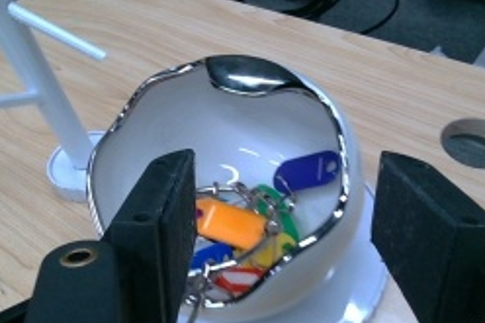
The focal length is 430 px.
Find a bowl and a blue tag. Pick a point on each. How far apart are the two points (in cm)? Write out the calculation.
Bowl: pixel (227, 106), depth ~ 25.0 cm
Blue tag: pixel (311, 171), depth ~ 24.2 cm
Difference across the image ~ 6.1 cm
Depth difference = 25.0 - 24.2 = 0.8 cm
Straight-line distance = sqrt(difference across the image**2 + depth difference**2) = sqrt(6.1**2 + 0.8**2) = 6.2 cm
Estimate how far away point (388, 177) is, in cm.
9.8
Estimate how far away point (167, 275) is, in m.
0.077
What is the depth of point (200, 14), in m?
0.458
